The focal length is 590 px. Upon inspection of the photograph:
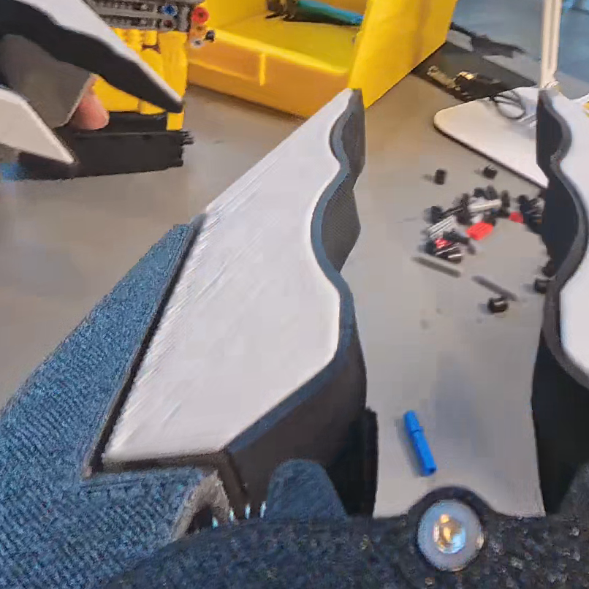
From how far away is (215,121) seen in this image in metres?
0.417

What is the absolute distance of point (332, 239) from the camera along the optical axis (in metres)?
0.099

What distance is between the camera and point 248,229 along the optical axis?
96 mm

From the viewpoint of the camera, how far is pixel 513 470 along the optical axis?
0.225 meters

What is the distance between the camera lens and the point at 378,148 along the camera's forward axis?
40.5 cm

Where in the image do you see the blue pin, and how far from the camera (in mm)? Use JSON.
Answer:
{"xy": [419, 442], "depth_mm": 229}

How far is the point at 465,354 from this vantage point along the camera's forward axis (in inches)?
10.50

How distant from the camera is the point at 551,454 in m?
0.219

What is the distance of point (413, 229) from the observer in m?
0.336
